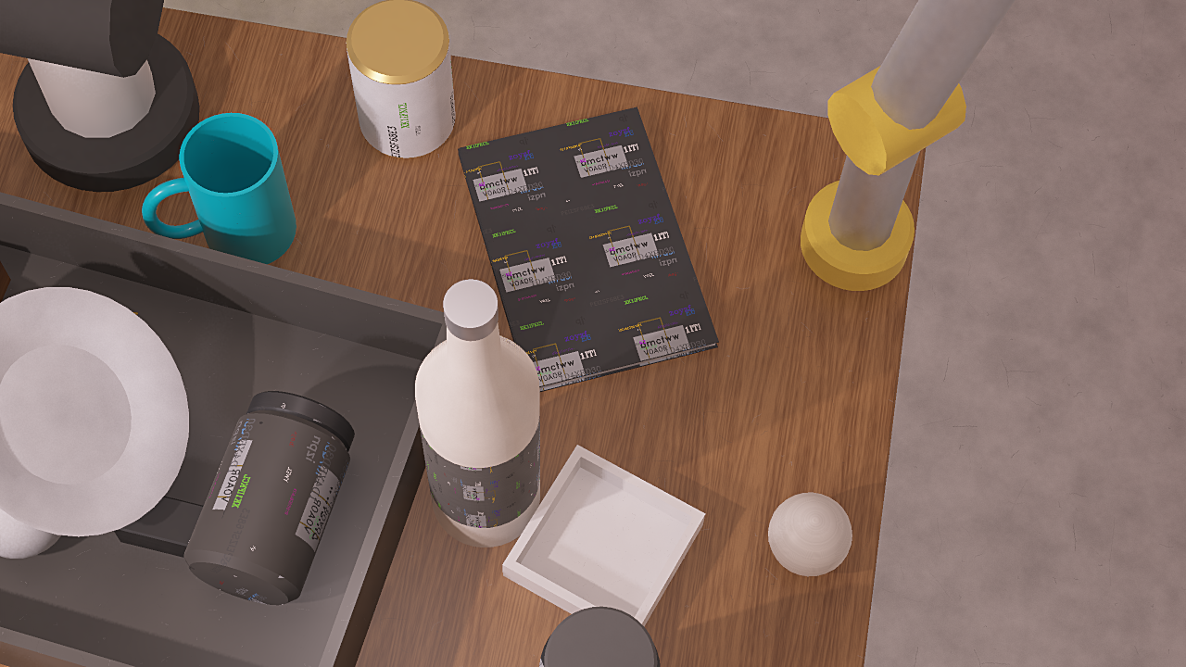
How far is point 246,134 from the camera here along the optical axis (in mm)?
1310

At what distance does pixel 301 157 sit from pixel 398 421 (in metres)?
0.235

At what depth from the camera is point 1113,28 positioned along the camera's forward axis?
2.318 m

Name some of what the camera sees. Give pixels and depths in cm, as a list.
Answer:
- can (402, 77): 130.4 cm
- book (586, 248): 136.0 cm

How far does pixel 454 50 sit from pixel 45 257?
3.279 feet

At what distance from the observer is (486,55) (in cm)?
227.8

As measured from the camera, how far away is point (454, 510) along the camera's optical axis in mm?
1215

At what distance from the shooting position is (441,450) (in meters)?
1.126

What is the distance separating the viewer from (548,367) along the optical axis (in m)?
1.318

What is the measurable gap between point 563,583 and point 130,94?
47.6 centimetres

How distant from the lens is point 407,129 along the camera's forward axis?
136.0 cm

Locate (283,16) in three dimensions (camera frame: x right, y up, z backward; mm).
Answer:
(-387, 397, -2296)

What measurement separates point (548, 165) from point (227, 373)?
28.6 cm

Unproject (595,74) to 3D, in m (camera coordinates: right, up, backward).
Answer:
(0.003, 0.320, -2.269)

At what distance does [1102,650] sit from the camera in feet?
6.450

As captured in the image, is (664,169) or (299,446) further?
(664,169)

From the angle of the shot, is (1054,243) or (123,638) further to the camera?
(1054,243)
